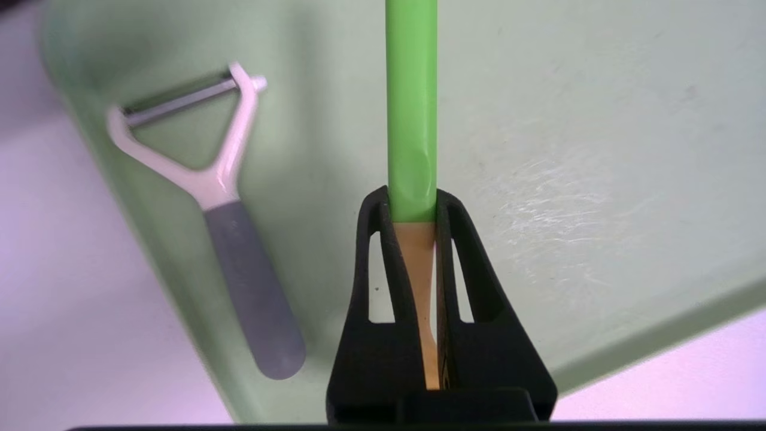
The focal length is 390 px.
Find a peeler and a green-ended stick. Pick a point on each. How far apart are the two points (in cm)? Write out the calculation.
Peeler: pixel (259, 300), depth ≈ 17.4 cm
Green-ended stick: pixel (416, 157), depth ≈ 11.4 cm
Gap in the image plane ≈ 8.5 cm
Depth gap = 17.4 − 11.4 = 6.0 cm
Total distance = √(gap in the image plane² + depth gap²) = √(8.5² + 6.0²) = 10.4 cm
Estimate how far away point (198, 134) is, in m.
0.181
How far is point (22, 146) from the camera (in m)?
0.180
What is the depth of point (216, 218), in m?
0.172
